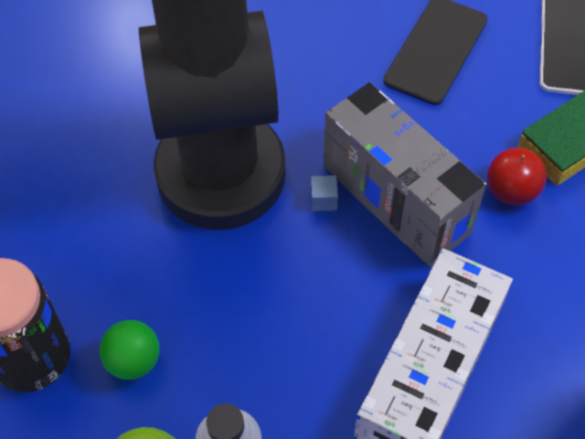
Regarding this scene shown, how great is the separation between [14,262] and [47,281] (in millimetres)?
148

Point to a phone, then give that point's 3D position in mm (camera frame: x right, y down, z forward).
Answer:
(435,50), at (168, -198, 1166)

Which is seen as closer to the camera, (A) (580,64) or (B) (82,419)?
(B) (82,419)

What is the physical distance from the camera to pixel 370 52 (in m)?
1.176

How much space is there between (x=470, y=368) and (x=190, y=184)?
1.141ft

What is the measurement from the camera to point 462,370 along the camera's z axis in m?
0.896

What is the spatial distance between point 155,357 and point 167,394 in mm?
42

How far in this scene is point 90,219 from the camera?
3.480ft

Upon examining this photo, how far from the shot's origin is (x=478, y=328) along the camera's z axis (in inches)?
36.11

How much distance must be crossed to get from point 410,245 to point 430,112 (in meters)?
0.181

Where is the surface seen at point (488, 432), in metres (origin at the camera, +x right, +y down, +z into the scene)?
(0.185, 0.200, 0.937)

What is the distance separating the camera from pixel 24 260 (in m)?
1.036

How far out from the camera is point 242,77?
2.925ft

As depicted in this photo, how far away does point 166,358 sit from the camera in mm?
978

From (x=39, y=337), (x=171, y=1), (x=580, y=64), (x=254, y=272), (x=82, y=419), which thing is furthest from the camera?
(x=580, y=64)

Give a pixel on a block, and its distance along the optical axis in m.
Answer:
(324,193), 1.043 m

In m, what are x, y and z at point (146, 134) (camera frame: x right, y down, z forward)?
(-0.164, -0.095, 1.117)

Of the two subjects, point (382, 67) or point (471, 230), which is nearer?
point (471, 230)

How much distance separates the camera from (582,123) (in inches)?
42.52
